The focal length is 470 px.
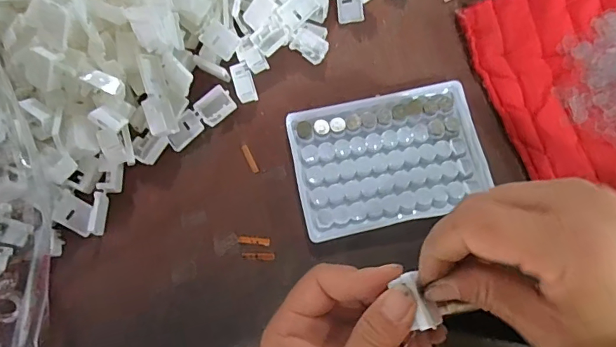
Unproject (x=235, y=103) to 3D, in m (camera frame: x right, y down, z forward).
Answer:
(-0.053, -0.051, 0.346)

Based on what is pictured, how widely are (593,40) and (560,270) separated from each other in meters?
0.250

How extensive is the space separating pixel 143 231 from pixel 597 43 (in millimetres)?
358

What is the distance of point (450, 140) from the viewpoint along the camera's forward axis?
33.6cm

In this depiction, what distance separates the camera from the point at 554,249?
6.97 inches

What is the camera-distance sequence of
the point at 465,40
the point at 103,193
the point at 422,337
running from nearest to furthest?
the point at 422,337 → the point at 103,193 → the point at 465,40

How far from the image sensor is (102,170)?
0.324 metres

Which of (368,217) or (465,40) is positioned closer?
(368,217)

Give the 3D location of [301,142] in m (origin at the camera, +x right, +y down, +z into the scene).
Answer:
(-0.004, -0.023, 0.337)

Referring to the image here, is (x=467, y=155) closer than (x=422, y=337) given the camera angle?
No

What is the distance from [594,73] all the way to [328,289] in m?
0.261

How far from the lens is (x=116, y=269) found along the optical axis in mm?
319

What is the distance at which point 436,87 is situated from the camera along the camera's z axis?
346mm

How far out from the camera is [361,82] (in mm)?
351

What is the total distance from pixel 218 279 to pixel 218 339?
0.038 metres

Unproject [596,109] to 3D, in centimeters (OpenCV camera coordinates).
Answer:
(20.8, -4.6, 33.9)

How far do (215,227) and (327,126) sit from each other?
0.106 m

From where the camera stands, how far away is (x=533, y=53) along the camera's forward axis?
35.1cm

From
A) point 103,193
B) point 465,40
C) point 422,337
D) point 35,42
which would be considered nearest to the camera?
point 422,337

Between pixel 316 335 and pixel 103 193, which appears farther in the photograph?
pixel 103 193

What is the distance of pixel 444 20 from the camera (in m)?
0.370

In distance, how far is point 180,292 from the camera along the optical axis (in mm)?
313

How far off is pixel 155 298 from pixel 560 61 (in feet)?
1.098
